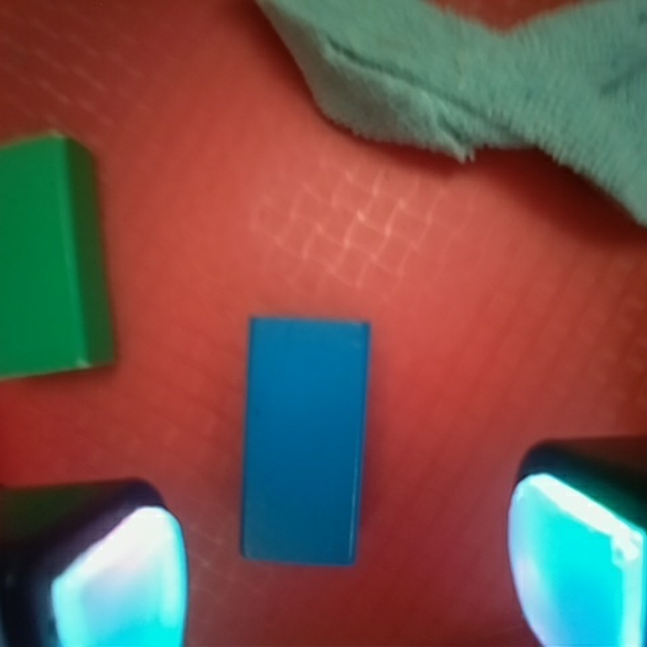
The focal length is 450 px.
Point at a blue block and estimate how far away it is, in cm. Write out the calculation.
Position in the image: (306, 438)
Edge pixels: (298, 563), (310, 318)
Size in pixels = sqrt((310 - 298)^2 + (563 - 318)^2) = 245 px
Actual size ≈ 6.1 cm
Depth = focal length * actual size / size in pixels = 450 * 6.1 / 245 = 11.2 cm
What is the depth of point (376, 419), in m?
0.124
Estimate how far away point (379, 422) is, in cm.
12.4
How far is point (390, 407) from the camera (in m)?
0.124
